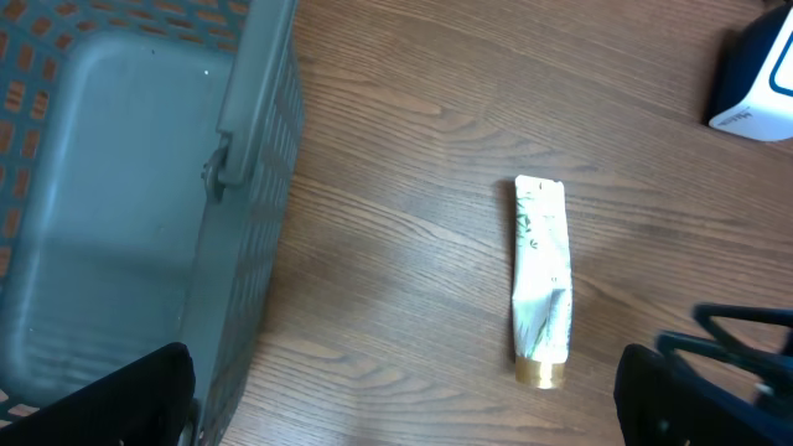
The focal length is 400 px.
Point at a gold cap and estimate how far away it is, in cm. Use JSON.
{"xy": [540, 376], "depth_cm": 39.1}
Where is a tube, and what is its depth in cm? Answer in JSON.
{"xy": [543, 278], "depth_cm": 40.2}
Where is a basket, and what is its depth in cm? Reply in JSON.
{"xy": [153, 107], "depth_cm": 40.5}
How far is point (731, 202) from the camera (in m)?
0.46
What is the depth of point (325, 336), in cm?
42.4
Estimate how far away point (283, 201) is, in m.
0.38
